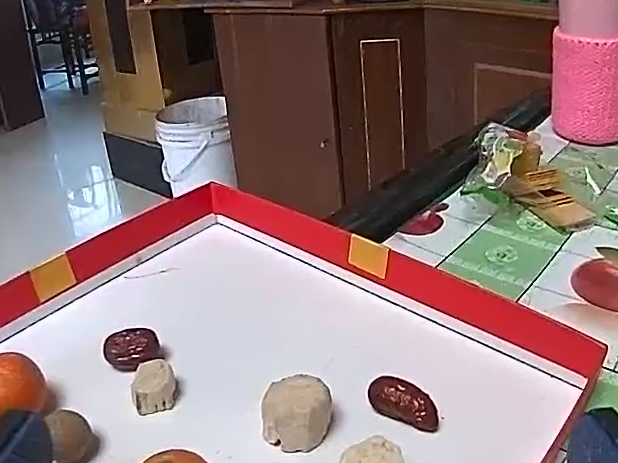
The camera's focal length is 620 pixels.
How much jaw opening does the beige chunk at (x=300, y=400) require? Tell me briefly. Roughly 2.7 centimeters.
Where along the depth axis is the beige chunk at (x=300, y=400), counting from the camera? Tell me briefly. The camera is 23.3 centimeters from the beige chunk at (x=300, y=400).
